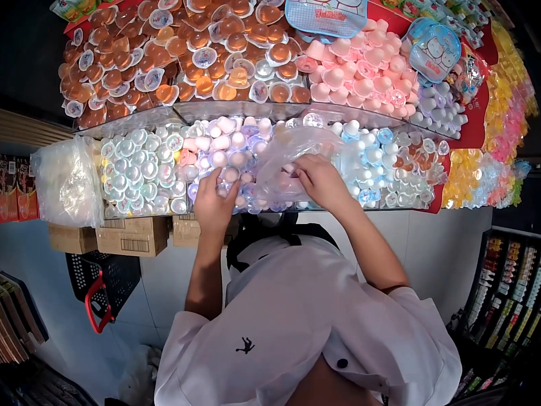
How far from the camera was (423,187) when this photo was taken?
0.614m

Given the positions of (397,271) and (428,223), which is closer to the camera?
(397,271)

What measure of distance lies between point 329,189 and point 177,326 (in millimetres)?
387

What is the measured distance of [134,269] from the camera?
1.251 metres

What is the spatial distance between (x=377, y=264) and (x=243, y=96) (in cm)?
43.6

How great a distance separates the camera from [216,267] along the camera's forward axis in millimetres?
455

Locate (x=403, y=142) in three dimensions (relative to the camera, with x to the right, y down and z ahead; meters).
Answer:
(0.421, -0.188, 0.540)

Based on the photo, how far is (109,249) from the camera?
2.411 ft

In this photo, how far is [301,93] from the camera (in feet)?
1.299

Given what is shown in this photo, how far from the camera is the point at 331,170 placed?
399 millimetres

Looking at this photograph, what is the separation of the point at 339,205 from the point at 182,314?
1.264 feet

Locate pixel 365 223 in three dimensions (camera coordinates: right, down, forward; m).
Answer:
(0.189, 0.040, 0.380)

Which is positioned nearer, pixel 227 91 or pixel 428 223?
pixel 227 91

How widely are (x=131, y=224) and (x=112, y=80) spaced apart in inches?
25.48

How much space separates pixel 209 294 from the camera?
41.6cm

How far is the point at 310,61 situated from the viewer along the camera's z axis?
1.155 ft

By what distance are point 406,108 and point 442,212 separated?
2.565 m

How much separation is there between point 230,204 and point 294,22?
0.408 metres

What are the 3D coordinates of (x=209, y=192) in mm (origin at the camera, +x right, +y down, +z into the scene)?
(-130, -22, 430)

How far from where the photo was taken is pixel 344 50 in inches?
12.83
